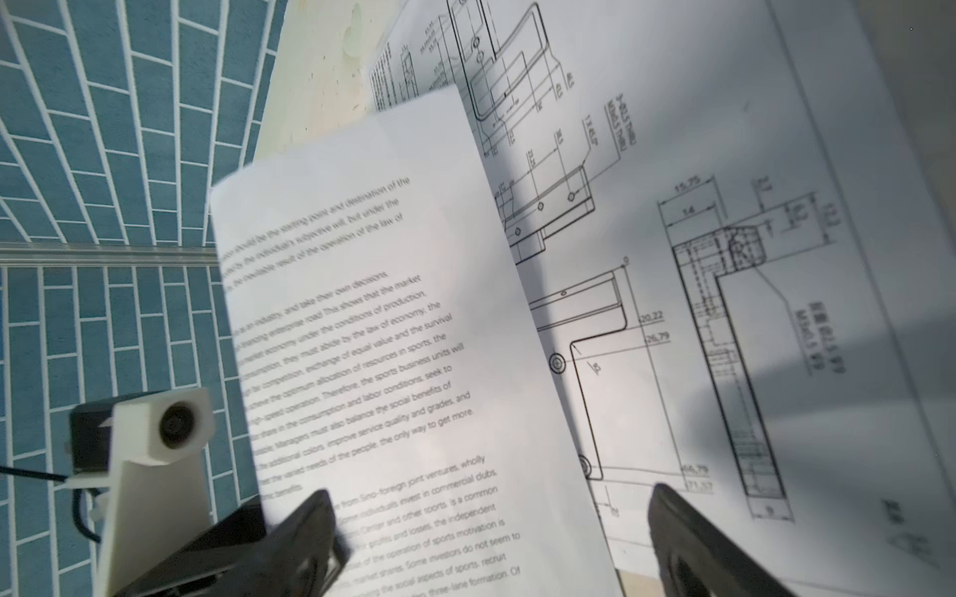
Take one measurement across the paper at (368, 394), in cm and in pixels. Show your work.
Actual span ~ 13.0 cm
Opposite edges: (250, 433), (537, 340)
Apparent span = sqrt((537 - 250)**2 + (433 - 340)**2) = 302 px
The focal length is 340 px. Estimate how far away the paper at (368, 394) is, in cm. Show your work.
Depth = focal length * actual span / apparent span = 340 * 13.0 / 302 = 14.6 cm
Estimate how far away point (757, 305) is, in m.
0.09
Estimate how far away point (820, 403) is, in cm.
8.5
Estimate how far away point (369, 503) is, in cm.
13.6
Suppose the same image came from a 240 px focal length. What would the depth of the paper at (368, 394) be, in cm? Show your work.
Depth = focal length * actual span / apparent span = 240 * 13.0 / 302 = 10.3 cm
